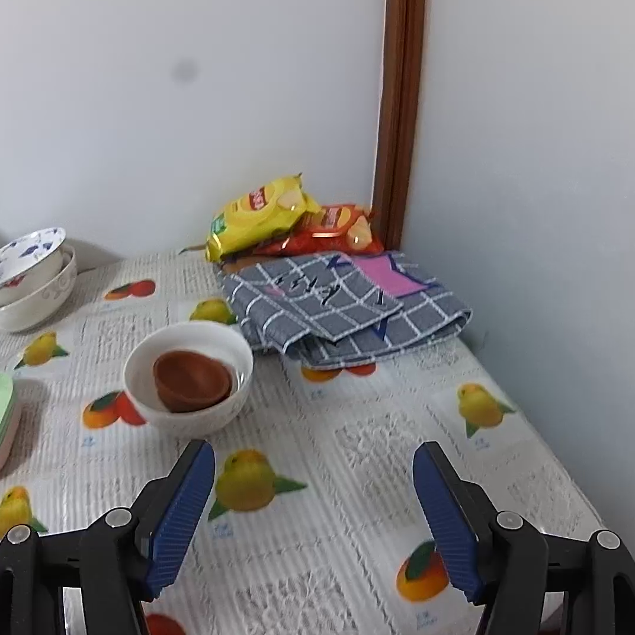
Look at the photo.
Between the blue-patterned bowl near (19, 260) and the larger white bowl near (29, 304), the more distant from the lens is the blue-patterned bowl.
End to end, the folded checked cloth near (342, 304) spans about 26.8cm.
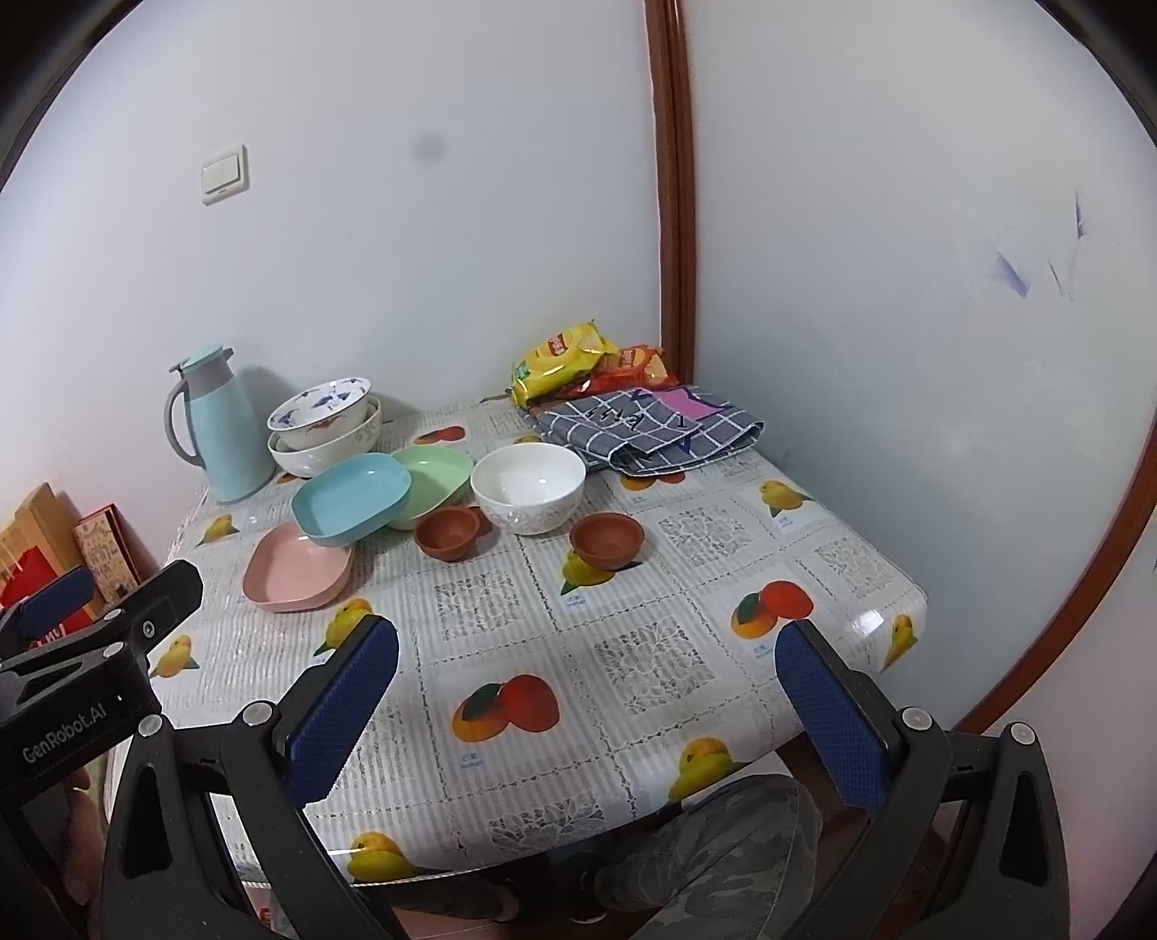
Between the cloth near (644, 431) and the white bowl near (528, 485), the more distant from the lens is the cloth.
